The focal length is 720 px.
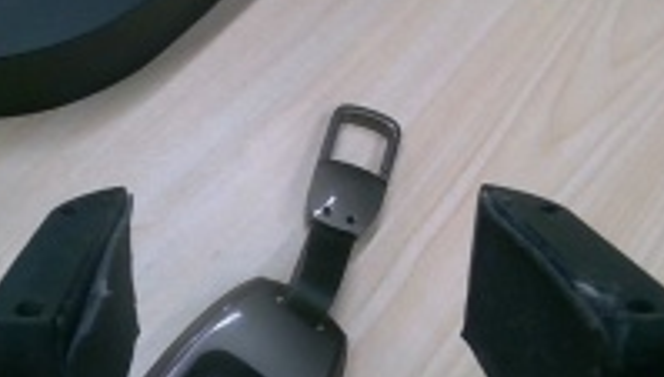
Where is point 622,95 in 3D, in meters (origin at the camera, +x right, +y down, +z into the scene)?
(0.091, -0.030, 0.244)

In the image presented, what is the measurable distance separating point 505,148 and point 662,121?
0.177ft

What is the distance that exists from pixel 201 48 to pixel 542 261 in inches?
6.29

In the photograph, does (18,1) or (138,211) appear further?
(18,1)

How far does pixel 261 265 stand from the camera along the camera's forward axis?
7.72 inches

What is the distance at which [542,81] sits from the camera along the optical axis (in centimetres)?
24.1

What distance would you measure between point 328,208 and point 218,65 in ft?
0.198

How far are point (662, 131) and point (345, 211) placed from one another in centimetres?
11.0

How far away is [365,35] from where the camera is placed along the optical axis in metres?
0.237

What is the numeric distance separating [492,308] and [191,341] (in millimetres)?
90

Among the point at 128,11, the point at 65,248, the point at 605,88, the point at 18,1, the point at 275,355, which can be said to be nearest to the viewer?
the point at 65,248

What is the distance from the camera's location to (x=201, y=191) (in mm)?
202

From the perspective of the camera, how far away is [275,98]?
0.721 ft

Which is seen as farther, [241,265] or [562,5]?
[562,5]

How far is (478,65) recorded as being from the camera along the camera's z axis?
0.786 ft

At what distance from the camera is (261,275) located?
19.5 cm

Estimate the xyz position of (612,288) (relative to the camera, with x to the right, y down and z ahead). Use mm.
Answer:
(29, 10, 80)

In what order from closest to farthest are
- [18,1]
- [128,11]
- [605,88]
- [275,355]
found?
[275,355] → [128,11] → [18,1] → [605,88]

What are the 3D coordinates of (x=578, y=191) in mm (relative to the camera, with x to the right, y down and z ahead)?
(72, 1, 225)

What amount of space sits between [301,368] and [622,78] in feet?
0.488

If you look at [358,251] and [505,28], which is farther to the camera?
[505,28]

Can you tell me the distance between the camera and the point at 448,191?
8.54 inches

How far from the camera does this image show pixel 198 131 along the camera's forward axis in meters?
0.210
